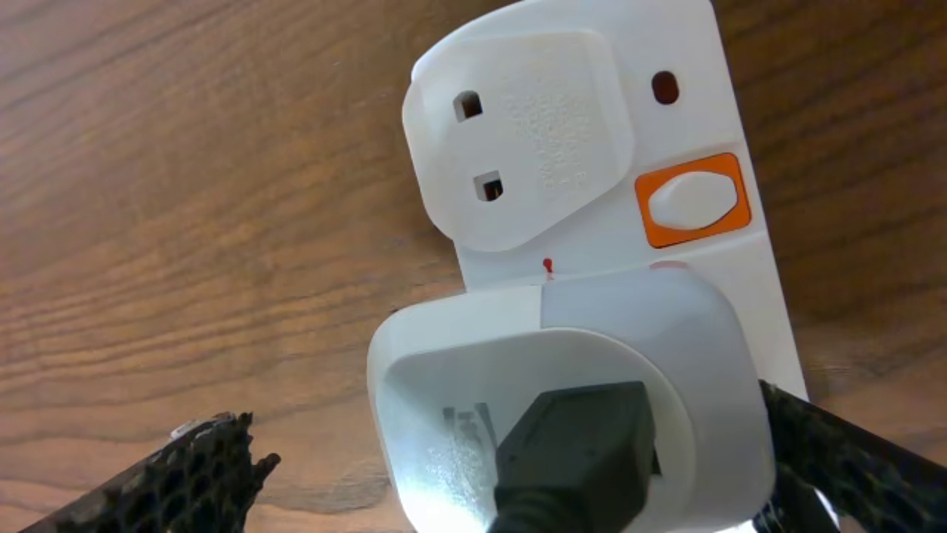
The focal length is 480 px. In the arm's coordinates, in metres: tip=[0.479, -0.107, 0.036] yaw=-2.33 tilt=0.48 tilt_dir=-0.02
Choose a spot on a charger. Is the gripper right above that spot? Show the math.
Charger: pixel (574, 441)
Spot straight below the gripper: (468, 440)
Offset right in the image ≈ 0.025 m
Offset up in the image ≈ 0.018 m
Image right, in the arm's axes = (cos(yaw), sin(yaw)) = (cos(-2.33), sin(-2.33)) = (-0.688, -0.725)
Image up, in the arm's axes = (-sin(yaw), cos(yaw)) = (0.725, -0.688)
Move = offset right × image right + offset up × image up = 0.025 × (-0.688, -0.725) + 0.018 × (0.725, -0.688) = (-0.004, -0.031) m
Goal = tip + move = (0.479, -0.107) + (-0.004, -0.031) = (0.475, -0.138) m
Length of the move = √((-0.004)² + (-0.031)²) = 0.031 m
Lined up (within 0.02 m)? 0.031 ≥ 0.02, so no
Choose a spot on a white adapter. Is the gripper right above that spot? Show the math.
White adapter: pixel (594, 348)
Spot straight below the gripper: (468, 440)
Offset right in the image ≈ 0.025 m
Offset up in the image ≈ 0.024 m
Image right, in the arm's axes = (cos(yaw), sin(yaw)) = (cos(-2.33), sin(-2.33)) = (-0.688, -0.725)
Image up, in the arm's axes = (-sin(yaw), cos(yaw)) = (0.725, -0.688)
Move = offset right × image right + offset up × image up = 0.025 × (-0.688, -0.725) + 0.024 × (0.725, -0.688) = (0.000, -0.035) m
Goal = tip + move = (0.479, -0.107) + (0.000, -0.035) = (0.479, -0.142) m
Length of the move = √(0.000² + (-0.035)²) = 0.035 m
Lined up (within 0.02 m)? 0.035 ≥ 0.02, so no
